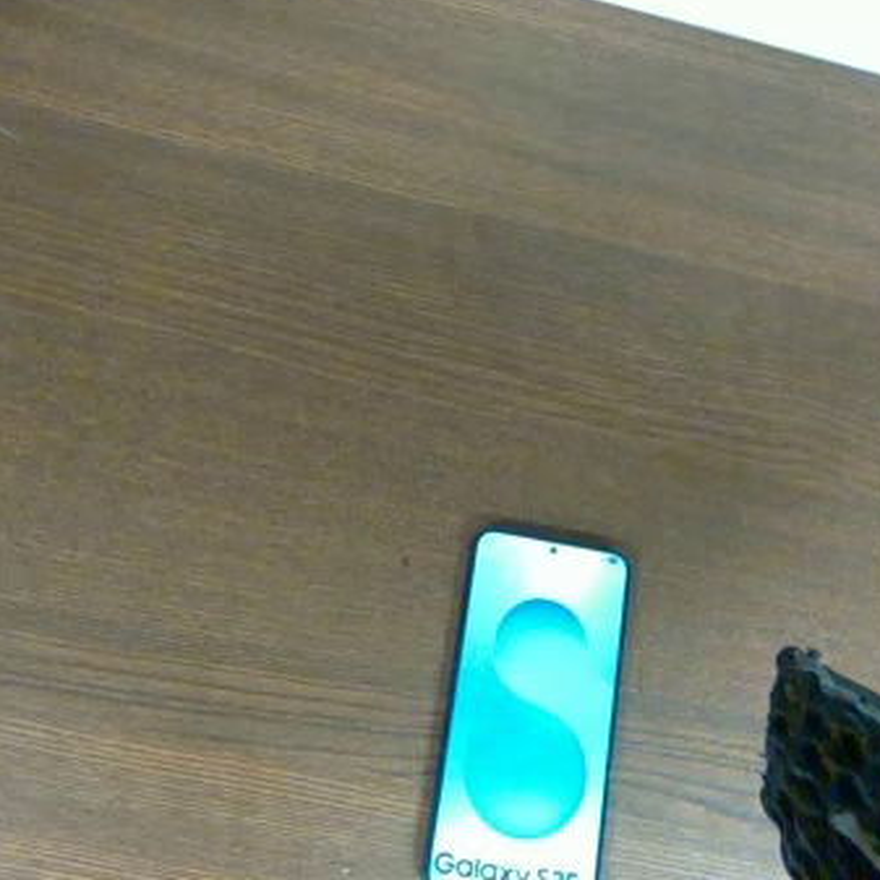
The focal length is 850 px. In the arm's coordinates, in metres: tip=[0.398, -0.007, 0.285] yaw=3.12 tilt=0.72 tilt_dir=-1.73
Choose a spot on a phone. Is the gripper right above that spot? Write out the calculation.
Phone: at (541, 630)
Spot straight below the gripper: (288, 653)
Error right in the image: about 0.114 m
Error up in the image: about 0.010 m
Image right, in the arm's axes = (cos(yaw), sin(yaw)) = (cos(3.12), sin(3.12)) = (-1.000, 0.022)
Image up, in the arm's axes = (-sin(yaw), cos(yaw)) = (-0.022, -1.000)
Move = error right * image right + error up * image up = 0.114 * (-1.000, 0.022) + 0.010 * (-0.022, -1.000) = (-0.114, -0.007) m
New position = tip + move = (0.398, -0.007) + (-0.114, -0.007) = (0.284, -0.014) m
Length of the move = sqrt((-0.114)^2 + (-0.007)^2) = 0.114 m
Lined up (within 0.02 m)? 0.114 >= 0.02, so no
